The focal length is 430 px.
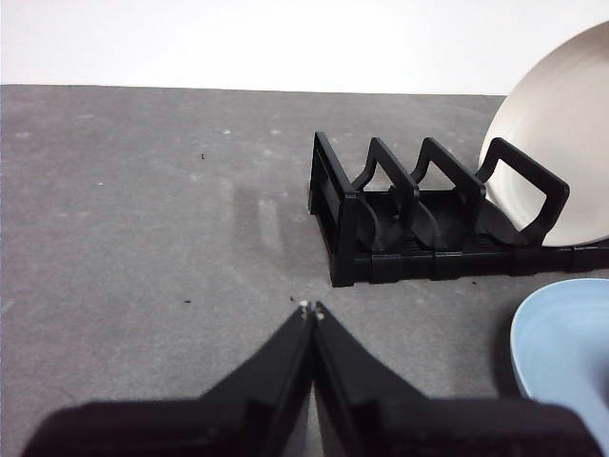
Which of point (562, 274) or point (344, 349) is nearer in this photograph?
point (344, 349)

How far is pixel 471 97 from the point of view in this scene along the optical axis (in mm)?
808

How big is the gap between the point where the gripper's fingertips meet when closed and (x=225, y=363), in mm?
144

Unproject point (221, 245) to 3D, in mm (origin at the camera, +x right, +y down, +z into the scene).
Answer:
(-74, 13, 356)

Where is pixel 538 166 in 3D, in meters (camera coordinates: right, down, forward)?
(0.184, -0.051, 0.353)

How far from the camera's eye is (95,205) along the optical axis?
39.0cm

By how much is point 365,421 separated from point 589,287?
315mm

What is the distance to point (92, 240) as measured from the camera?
0.346 metres

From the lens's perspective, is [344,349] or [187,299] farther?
[187,299]

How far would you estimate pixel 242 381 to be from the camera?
0.085 m

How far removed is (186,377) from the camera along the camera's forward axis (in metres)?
0.246

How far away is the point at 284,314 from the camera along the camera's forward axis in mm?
295

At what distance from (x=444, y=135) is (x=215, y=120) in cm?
32.8

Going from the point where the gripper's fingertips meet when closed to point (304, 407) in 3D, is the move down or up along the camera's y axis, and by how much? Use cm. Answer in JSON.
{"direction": "down", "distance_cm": 1.9}

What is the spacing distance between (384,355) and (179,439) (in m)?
0.236

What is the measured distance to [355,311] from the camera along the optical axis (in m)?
0.304

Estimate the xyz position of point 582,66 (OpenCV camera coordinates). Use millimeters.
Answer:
(243, -146, 388)

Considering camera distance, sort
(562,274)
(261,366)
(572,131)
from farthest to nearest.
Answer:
(572,131) → (562,274) → (261,366)

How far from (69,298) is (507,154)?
1.213 feet

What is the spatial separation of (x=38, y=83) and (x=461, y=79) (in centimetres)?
72.4

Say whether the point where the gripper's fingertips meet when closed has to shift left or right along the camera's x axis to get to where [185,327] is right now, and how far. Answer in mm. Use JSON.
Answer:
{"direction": "left", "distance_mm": 81}

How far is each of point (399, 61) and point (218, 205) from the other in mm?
518

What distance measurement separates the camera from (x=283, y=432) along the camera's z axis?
0.273ft

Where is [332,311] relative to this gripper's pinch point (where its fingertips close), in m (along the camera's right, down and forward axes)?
(0.015, 0.031, 0.169)

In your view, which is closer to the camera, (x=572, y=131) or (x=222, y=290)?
(x=222, y=290)

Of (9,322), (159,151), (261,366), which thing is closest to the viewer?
(261,366)

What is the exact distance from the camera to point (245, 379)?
3.36 inches
